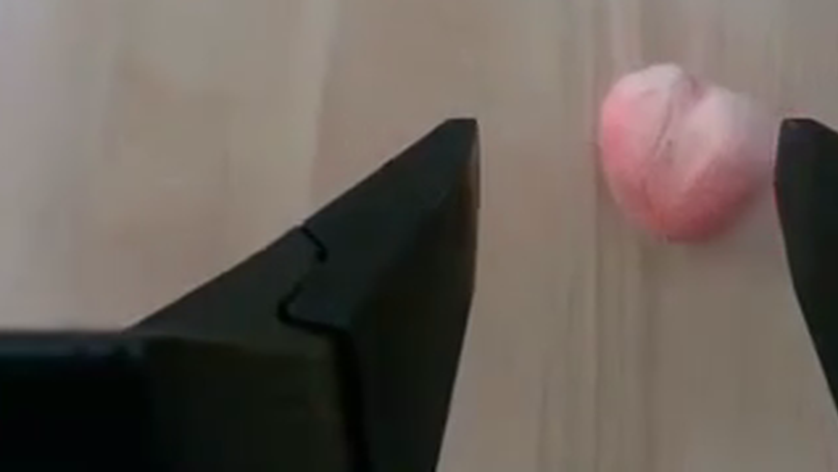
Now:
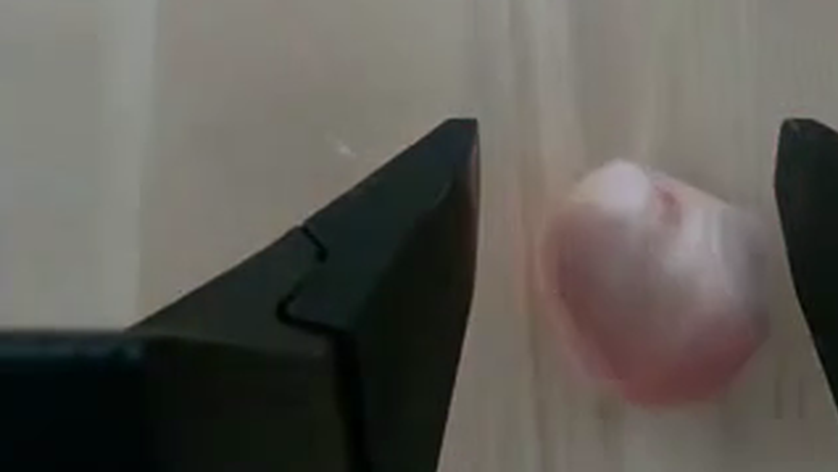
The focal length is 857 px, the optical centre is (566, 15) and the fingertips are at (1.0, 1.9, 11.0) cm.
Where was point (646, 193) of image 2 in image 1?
[678, 77]
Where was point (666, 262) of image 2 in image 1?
[688, 120]
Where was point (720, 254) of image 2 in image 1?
[731, 121]
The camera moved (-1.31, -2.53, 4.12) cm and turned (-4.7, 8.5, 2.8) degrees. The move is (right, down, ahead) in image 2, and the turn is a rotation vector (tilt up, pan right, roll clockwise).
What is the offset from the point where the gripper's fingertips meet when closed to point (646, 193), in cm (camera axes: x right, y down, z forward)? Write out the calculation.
Same point in image 1: (678, 77)
Lens distortion: small
Corrected for the turn = (678, 77) rotated by (4.7, -8.5, -2.8) degrees = (551, 4)
Shift in y = 4 - 193 = -189 px
Pixels from centre = 4 - 15 = -11 px
Depth = (focal length × move down - pixels from centre × move ahead) / shift = (857 × (-2.53) - (-11) × 4.12) / (-189) = (-2168.21 - (-45.32)) / (-189) = -2122.89 / (-189) = 11.2 cm
Right of the camera = (x - centre x) × depth / focal length = (646 - 566) × 11.2 / 857 = 1.0 cm
Down from the camera = (y - centre y) × depth / focal length = (193 - 15) × 11.2 / 857 = 2.3 cm
Offset = (right, down, depth) - fingertips = (1.0, 2.3, 11.2) - (1.0, 1.9, 11.0) = (0.0, 0.4, 0.2) cm
If I closed now, would that point be between the fingertips? yes
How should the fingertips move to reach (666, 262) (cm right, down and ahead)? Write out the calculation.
Same point in image 1: (688, 120)
Lens distortion: small
Corrected for the turn = (688, 120) rotated by (4.7, -8.5, -2.8) degrees = (563, 46)
Shift in y = 46 - 262 = -216 px
Pixels from centre = 46 - 15 = 31 px
Depth = (focal length × move down - pixels from centre × move ahead) / shift = (857 × (-2.53) - 31 × 4.12) / (-216) = (-2168.21 - 127.72) / (-216) = -2295.93 / (-216) = 10.6 cm
Right of the camera = (x - centre x) × depth / focal length = (666 - 566) × 10.6 / 857 = 1.2 cm
Down from the camera = (y - centre y) × depth / focal length = (262 - 15) × 10.6 / 857 = 3.1 cm
Offset = (right, down, depth) - fingertips = (1.2, 3.1, 10.6) - (1.0, 1.9, 11.0) = (0.2, 1.2, -0.4) cm
If I closed now, would that point be between the fingertips? yes
